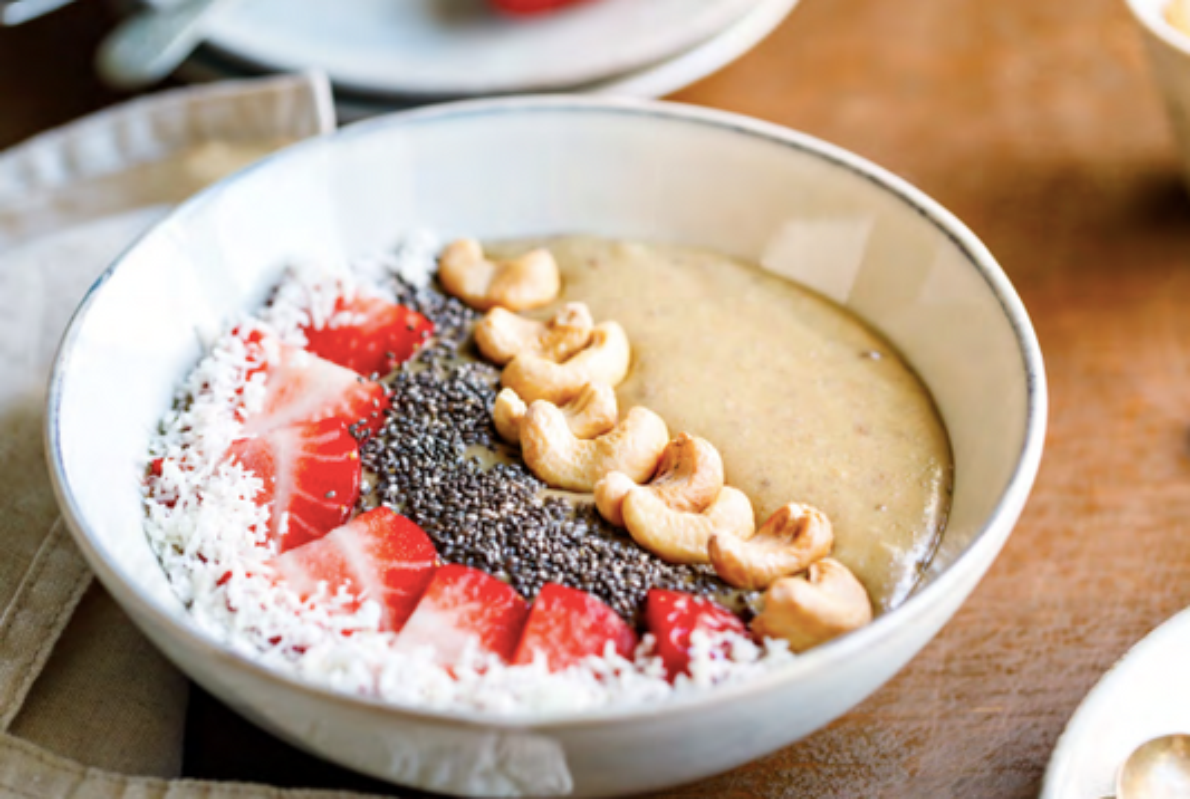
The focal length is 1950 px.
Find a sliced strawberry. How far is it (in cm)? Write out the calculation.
Location: (367, 563)
Edges: (271, 561), (436, 565)
Size in the image = sqrt((436 - 271)**2 + (565 - 561)**2) = 165 px
Physical size ~ 2.6 cm
Distance = focal length * physical size / size in the image = 1950 * 2.6 / 165 = 30.7 cm
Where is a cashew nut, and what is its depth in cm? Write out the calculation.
Location: (590, 454)
Edges: (521, 447), (664, 447)
Size in the image = 664 - 521 = 143 px
Physical size ~ 2.4 cm
Distance = focal length * physical size / size in the image = 1950 * 2.4 / 143 = 32.7 cm
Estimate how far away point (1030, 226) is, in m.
0.42
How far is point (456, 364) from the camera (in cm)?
36.2
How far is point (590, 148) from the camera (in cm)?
39.3
